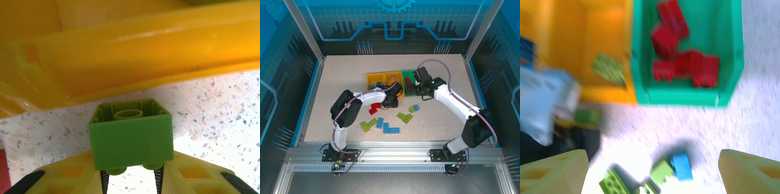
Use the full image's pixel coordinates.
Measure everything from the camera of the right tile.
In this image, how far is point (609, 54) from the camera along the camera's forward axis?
272 millimetres

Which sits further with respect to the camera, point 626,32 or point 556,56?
point 556,56

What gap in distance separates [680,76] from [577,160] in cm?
17.0

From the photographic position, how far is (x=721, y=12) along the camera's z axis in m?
0.208

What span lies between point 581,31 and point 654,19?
129 mm

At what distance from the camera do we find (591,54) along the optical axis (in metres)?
0.277

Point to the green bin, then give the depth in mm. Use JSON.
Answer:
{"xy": [731, 60], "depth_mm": 173}

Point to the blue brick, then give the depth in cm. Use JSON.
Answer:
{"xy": [682, 165], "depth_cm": 21.1}

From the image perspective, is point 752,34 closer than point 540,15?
No

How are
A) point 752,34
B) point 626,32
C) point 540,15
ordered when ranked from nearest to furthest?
point 626,32 < point 540,15 < point 752,34

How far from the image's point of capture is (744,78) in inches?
9.23

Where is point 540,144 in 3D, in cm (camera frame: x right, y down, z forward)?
(-10.8, 4.5, 15.5)

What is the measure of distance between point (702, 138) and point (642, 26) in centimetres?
17.9

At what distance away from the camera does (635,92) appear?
0.209 meters

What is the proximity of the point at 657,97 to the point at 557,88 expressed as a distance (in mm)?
118

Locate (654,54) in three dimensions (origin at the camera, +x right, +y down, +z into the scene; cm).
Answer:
(0.6, -7.0, 25.2)

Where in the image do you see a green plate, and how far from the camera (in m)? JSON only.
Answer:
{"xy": [607, 68], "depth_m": 0.249}

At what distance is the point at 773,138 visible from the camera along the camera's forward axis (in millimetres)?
222

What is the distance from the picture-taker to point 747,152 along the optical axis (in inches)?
8.92

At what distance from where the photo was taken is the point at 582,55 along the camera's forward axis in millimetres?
276
